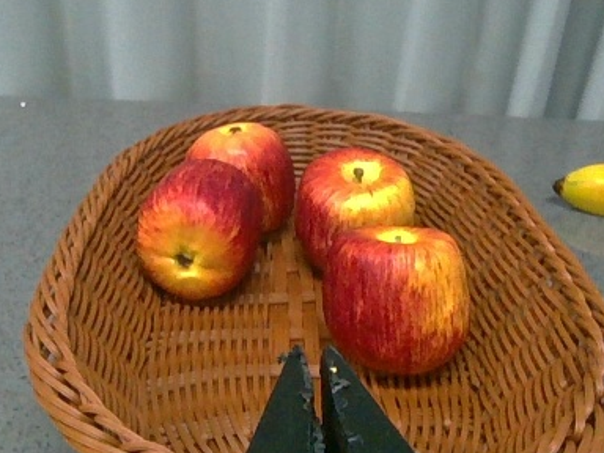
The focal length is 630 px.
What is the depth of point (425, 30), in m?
0.627
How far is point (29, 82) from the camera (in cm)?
69.3
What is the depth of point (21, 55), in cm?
67.6
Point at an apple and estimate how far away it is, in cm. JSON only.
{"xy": [395, 298], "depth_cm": 26.2}
